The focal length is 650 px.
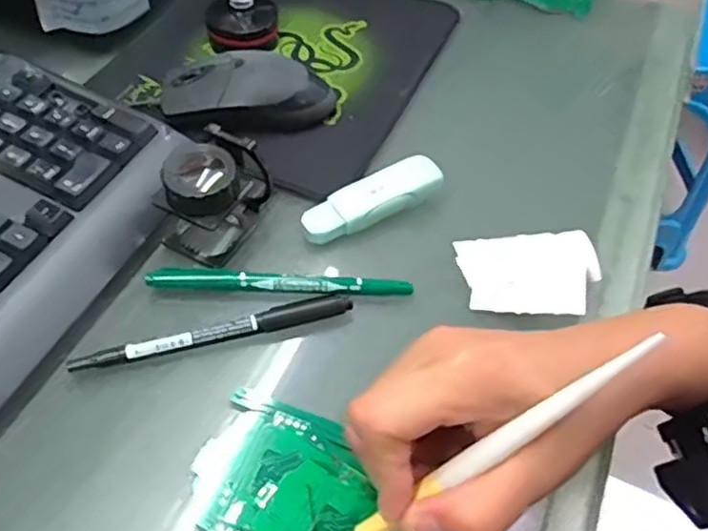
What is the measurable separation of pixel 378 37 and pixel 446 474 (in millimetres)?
369

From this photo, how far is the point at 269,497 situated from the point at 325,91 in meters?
0.268

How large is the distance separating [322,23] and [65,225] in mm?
276

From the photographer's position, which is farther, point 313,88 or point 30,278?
point 313,88

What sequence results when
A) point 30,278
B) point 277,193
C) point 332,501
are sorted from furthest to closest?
point 277,193 → point 30,278 → point 332,501

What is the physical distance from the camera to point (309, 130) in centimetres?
43.2

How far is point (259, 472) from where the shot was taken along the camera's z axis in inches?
11.13

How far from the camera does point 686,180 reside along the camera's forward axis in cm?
138.7

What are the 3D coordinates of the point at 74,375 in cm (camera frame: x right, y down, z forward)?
(-13.4, 5.2, 30.4)

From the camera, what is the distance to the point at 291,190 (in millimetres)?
394

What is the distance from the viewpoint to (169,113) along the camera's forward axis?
0.410m

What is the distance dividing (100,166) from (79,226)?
38mm

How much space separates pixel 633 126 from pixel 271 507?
0.350 metres

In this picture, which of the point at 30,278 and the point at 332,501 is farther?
the point at 30,278

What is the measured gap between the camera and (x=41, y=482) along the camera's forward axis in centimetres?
27.3

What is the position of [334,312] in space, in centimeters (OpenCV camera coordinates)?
(-1.1, 2.4, 33.8)

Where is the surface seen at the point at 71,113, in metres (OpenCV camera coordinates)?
(-0.171, -0.091, 0.381)

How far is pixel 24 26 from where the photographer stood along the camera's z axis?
478 mm

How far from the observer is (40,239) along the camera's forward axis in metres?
0.328

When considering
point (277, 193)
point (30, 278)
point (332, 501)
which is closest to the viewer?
point (332, 501)

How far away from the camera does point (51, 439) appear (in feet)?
0.938

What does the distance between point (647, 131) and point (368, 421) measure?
33.4cm

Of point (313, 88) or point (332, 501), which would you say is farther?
point (313, 88)
